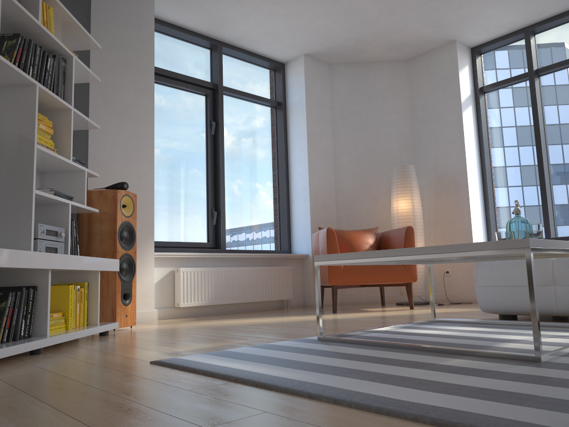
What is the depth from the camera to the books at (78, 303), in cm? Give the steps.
Edge pixels: (77, 282), (77, 327)
Real span parallel to the image plane ≈ 28.0 cm
Apparent span = 327 − 282 = 45 px
Focal length ≈ 490 px
Distance = focal length × real span ÷ apparent span = 490 × 28.0 ÷ 45 = 304.9 cm
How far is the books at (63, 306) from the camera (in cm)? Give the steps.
Edge pixels: (64, 285), (65, 329)
Real span parallel to the image plane ≈ 26.3 cm
Apparent span = √((65 − 64)² + (329 − 285)²) = 44 px
Distance = focal length × real span ÷ apparent span = 490 × 26.3 ÷ 44 = 292.9 cm
